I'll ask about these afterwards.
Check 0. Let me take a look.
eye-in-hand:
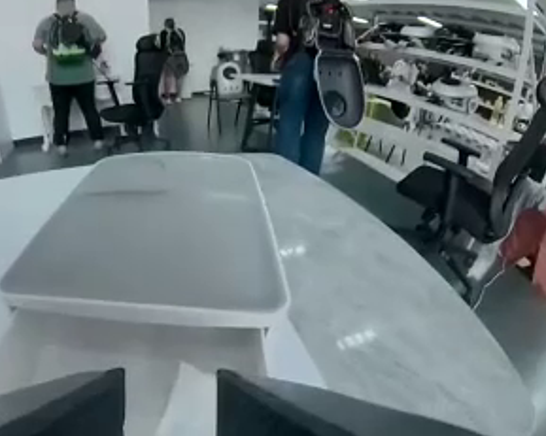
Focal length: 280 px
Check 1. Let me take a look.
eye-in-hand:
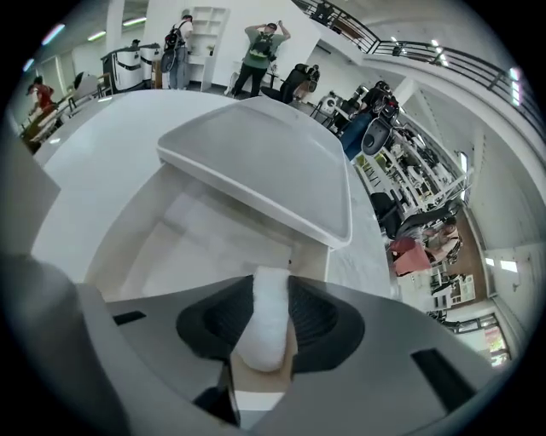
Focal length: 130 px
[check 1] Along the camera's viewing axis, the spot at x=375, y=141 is 1.11 metres out.
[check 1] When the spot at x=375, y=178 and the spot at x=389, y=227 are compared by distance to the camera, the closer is the spot at x=389, y=227.
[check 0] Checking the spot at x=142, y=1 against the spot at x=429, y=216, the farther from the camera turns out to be the spot at x=142, y=1.
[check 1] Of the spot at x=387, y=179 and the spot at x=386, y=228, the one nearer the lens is the spot at x=386, y=228.
